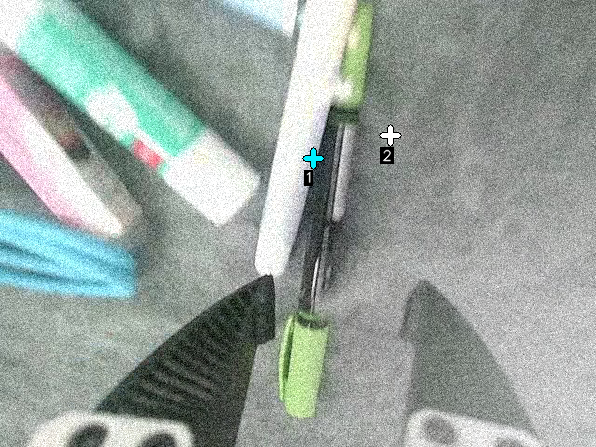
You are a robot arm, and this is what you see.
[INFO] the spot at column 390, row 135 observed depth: 13 cm
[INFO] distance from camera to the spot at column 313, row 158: 12 cm
